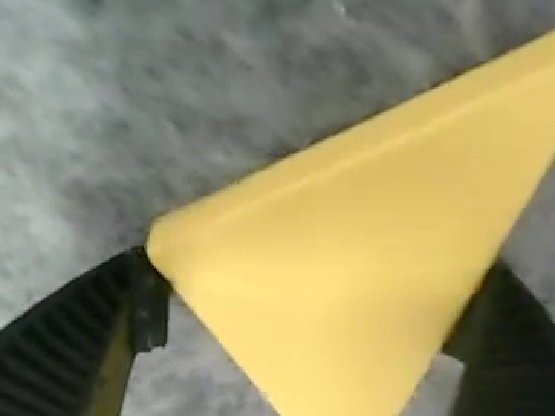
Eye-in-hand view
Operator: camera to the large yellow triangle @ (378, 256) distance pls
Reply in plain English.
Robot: Relative to the camera, the large yellow triangle @ (378, 256) sits at a depth of 10.7 centimetres.
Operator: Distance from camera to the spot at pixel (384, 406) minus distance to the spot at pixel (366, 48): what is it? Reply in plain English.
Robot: The camera's distance to the spot at pixel (384, 406) is greater than its distance to the spot at pixel (366, 48) by 3.4 centimetres.
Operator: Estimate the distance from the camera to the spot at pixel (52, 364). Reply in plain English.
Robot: Relative to the camera, the spot at pixel (52, 364) sits at a depth of 9.1 centimetres.
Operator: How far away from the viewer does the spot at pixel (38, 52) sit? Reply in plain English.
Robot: Relative to the camera, the spot at pixel (38, 52) sits at a depth of 8.9 centimetres.
